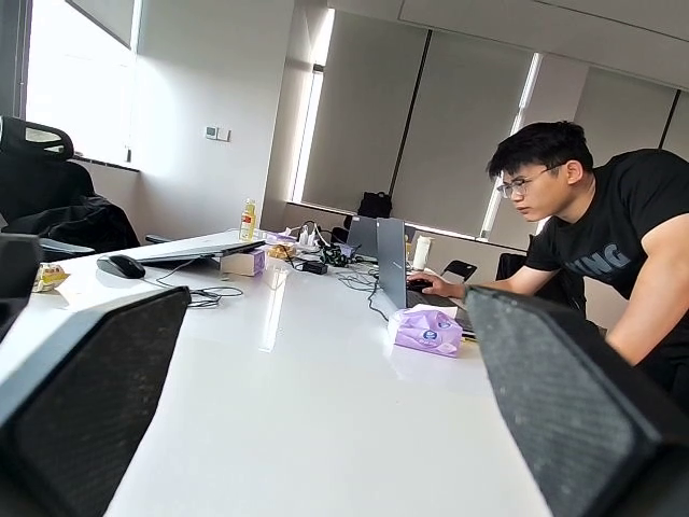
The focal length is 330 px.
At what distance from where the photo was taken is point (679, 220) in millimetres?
657

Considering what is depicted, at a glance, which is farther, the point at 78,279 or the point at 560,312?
the point at 78,279

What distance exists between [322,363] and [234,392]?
0.469 feet

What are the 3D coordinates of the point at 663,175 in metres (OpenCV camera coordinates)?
(0.717, -0.222, 0.704)

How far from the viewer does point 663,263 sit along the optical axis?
2.123ft

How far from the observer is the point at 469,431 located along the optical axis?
1.258 ft

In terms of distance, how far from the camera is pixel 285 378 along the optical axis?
41.5 centimetres

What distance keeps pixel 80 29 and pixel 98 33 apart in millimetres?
133

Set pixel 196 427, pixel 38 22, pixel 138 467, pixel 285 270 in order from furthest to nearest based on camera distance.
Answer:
pixel 38 22 > pixel 285 270 > pixel 196 427 > pixel 138 467

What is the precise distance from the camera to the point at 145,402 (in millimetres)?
79

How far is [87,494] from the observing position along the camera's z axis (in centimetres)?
6.1

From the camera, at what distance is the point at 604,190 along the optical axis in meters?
0.811

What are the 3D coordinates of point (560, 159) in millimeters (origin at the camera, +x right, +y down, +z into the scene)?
(552, -286, 798)

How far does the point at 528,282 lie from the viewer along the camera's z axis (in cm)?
115.7

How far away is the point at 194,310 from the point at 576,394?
59.4 cm

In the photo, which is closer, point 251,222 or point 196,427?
point 196,427

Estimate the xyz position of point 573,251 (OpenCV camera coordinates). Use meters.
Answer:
(0.657, -0.071, 0.899)

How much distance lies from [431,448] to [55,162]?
1.756 metres

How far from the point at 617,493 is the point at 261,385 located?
374 mm

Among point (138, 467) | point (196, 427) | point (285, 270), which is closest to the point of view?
point (138, 467)

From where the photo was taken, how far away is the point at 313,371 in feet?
1.462

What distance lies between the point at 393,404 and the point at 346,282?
2.144ft

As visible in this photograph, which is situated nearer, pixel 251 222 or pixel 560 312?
pixel 560 312
